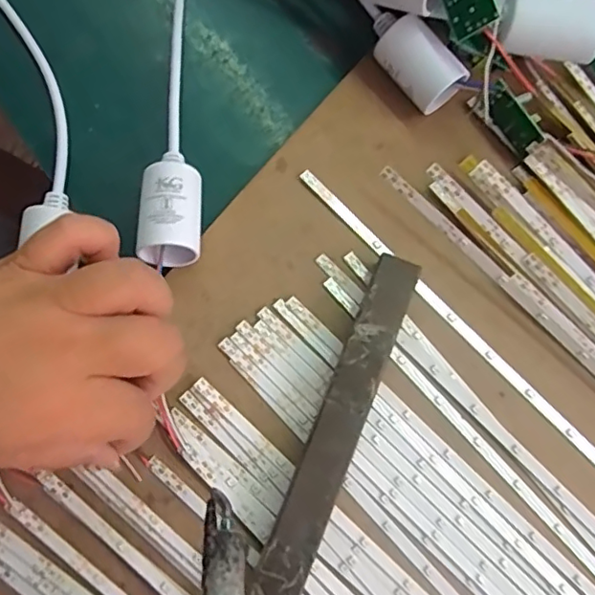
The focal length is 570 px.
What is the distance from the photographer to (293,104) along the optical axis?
0.991ft

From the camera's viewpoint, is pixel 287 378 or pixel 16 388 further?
pixel 287 378

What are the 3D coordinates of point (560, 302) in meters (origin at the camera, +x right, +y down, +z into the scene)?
(0.123, 0.002, 0.275)

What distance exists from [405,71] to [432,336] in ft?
0.435

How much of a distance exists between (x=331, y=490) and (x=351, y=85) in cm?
20.4

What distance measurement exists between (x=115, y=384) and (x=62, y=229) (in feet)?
0.207

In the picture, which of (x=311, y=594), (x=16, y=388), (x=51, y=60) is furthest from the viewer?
(x=51, y=60)

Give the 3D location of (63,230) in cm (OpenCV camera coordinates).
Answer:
(-9.0, -2.6, 21.3)

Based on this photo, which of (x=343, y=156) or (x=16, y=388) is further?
(x=343, y=156)

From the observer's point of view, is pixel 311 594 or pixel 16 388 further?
pixel 311 594

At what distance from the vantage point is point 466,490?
262mm

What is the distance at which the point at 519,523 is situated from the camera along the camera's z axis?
10.27 inches

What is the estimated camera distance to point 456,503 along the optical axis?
0.855 feet

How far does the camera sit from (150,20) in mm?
306

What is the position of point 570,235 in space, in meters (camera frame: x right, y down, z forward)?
(0.135, -0.031, 0.291)

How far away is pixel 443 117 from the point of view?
0.307 metres

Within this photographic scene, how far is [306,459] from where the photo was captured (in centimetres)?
24.3

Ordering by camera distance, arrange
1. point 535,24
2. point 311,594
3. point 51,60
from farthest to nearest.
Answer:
point 51,60, point 535,24, point 311,594

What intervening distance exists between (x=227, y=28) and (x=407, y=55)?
0.103m

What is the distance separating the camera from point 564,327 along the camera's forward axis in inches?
10.76

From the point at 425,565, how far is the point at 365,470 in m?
0.047

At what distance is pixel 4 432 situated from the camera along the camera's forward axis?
0.611 ft

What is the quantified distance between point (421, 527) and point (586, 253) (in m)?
0.156
